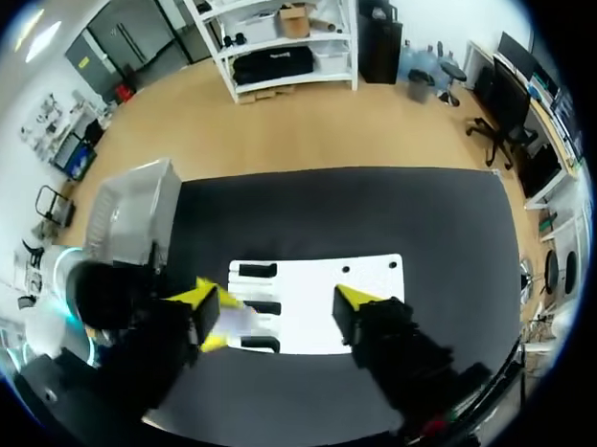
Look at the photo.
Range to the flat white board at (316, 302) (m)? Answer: roughly 0.306 m
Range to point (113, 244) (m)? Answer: roughly 0.413 m
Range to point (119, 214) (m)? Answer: roughly 0.444 m
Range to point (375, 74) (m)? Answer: roughly 1.447 m
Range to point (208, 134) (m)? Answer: roughly 1.548 m
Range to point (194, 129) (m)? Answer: roughly 1.612 m
